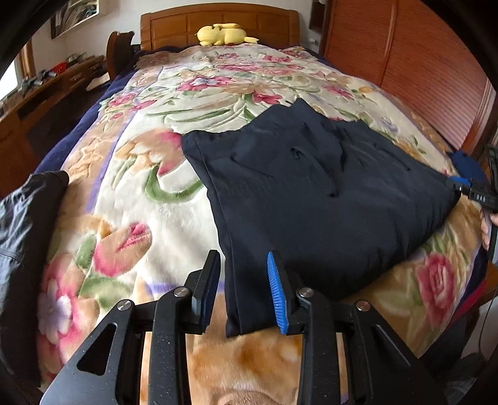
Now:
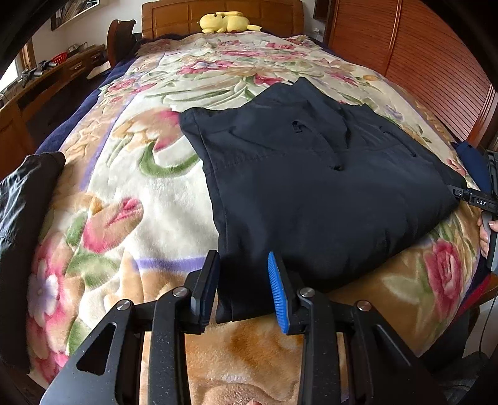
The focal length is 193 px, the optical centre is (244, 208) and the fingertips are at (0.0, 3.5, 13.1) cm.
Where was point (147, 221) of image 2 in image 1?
[157, 247]
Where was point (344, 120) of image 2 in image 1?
[340, 142]
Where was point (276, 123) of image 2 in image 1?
[276, 148]
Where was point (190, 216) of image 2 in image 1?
[197, 243]
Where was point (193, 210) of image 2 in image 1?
[199, 236]
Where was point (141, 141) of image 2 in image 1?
[145, 164]
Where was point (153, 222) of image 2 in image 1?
[162, 248]
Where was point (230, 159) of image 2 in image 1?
[233, 187]
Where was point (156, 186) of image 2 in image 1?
[162, 211]
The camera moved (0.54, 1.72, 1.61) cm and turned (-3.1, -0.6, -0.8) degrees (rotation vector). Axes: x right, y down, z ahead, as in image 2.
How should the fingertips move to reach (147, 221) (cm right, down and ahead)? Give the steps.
In image 1: (157, 247)
Lens distortion: too large to triangulate
Depth ~ 17.8 cm
Right of the camera ~ -9.8 cm
Down from the camera ~ 1.3 cm
Offset = (right, down, depth) - fingertips = (-9.8, 1.3, 17.8) - (0.0, 3.5, 13.1) = (-9.8, -2.2, 4.7) cm
If I closed now, would that point be between the fingertips? no
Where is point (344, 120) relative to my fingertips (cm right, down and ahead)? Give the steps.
In image 1: (340, 142)
Lens distortion: too large to triangulate
Depth ~ 23.8 cm
Right of the camera ~ 15.0 cm
Down from the camera ~ -13.3 cm
Offset = (right, down, depth) - fingertips = (15.0, -13.3, 23.8) - (0.0, 3.5, 13.1) = (15.0, -16.8, 10.7) cm
If I closed now, would that point be between the fingertips? no
